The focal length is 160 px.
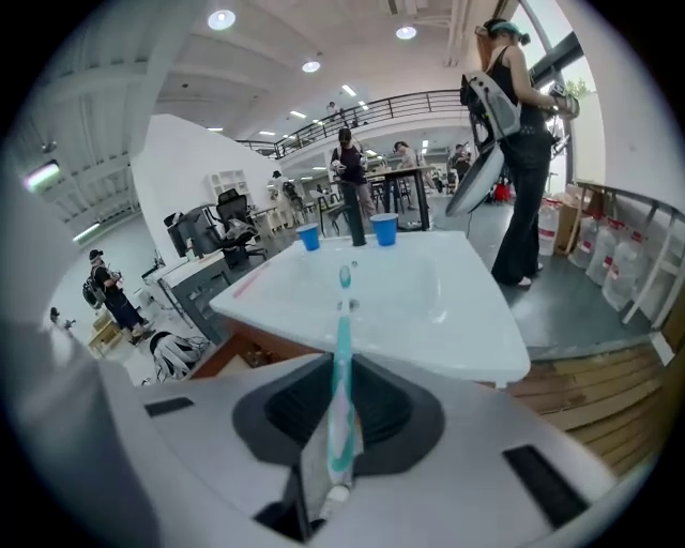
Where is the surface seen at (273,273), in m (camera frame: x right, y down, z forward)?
(-0.198, 0.001, 0.427)

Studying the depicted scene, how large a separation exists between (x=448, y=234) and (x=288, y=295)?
0.435 metres

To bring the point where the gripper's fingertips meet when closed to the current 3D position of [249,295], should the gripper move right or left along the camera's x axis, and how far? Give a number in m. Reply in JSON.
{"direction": "left", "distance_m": 0.211}

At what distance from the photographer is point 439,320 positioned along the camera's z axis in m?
0.185

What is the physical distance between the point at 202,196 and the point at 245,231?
199.7 centimetres

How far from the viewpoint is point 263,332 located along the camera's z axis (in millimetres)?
266

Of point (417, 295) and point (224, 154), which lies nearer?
point (417, 295)

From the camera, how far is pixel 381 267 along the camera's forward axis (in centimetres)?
35.0

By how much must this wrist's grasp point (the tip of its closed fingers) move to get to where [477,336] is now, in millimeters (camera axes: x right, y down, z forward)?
(160, 20, 39)

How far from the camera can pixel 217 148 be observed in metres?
2.580

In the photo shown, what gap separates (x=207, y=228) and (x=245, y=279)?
2.310 m

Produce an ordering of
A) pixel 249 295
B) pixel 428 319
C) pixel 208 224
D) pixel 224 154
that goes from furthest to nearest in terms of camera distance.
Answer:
pixel 224 154 > pixel 208 224 > pixel 249 295 > pixel 428 319

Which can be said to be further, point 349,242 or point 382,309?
point 349,242

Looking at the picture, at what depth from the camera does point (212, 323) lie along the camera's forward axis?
89.8 cm

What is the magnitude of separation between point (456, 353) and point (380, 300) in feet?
0.453

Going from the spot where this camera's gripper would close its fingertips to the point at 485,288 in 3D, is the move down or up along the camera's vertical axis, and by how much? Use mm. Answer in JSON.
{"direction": "up", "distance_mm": 29}

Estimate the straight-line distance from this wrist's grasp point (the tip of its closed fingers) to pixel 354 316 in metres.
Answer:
0.125

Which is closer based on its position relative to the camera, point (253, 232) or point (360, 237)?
point (360, 237)

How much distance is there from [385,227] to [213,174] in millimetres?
4287

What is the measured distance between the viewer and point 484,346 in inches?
5.25

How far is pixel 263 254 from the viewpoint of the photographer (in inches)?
90.26

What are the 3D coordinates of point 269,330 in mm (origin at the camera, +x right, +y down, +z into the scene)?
(-128, 97, 250)

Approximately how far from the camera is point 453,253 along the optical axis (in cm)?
31.2

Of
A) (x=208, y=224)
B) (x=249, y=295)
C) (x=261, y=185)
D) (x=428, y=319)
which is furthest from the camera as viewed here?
(x=261, y=185)

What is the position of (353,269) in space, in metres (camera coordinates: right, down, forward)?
(0.022, -0.009, 0.376)

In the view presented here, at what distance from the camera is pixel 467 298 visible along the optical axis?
0.201m

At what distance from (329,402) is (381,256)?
1.121 ft
